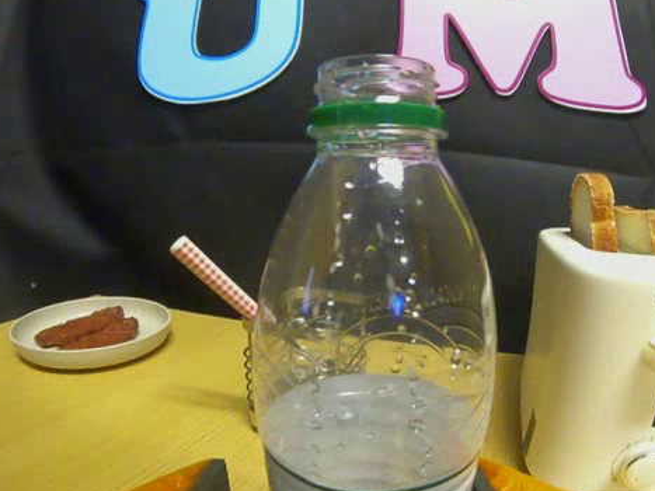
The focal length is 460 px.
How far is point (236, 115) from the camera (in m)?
0.60
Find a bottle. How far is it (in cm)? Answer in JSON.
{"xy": [373, 375], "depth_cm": 9.2}
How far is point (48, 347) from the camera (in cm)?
44.5
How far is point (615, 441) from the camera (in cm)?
21.1
